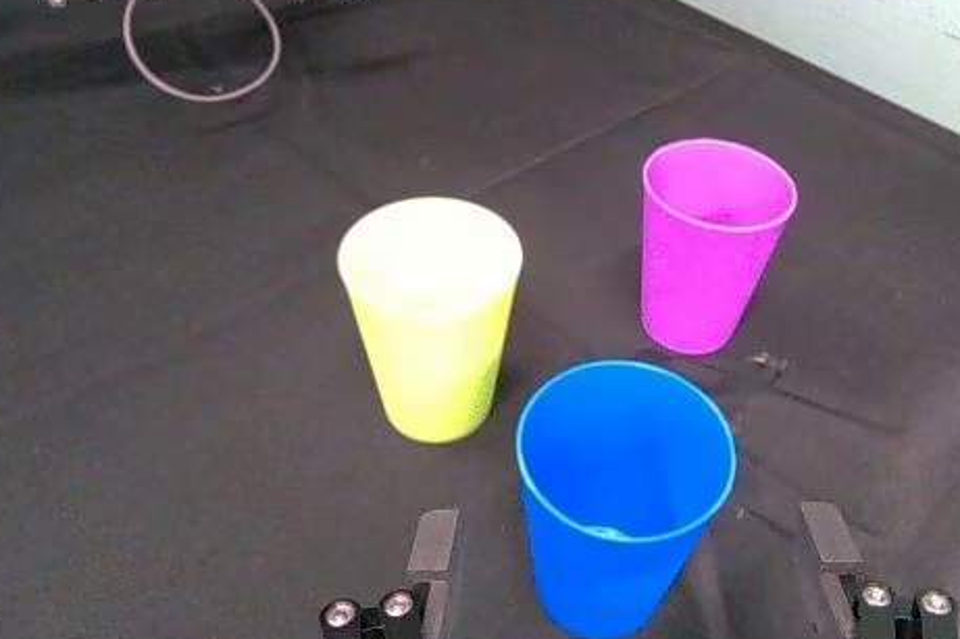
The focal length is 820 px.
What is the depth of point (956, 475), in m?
0.34
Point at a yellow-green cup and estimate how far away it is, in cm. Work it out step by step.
Position in the image: (427, 265)
Endpoints: (410, 197), (482, 421)
Apparent size = sqrt((482 - 410)**2 + (421 - 197)**2) = 235 px
Real size ~ 9.3 cm
Distance = focal length * real size / apparent size = 820 * 9.3 / 235 = 32.5 cm
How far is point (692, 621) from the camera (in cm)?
28.3
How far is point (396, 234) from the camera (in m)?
0.31
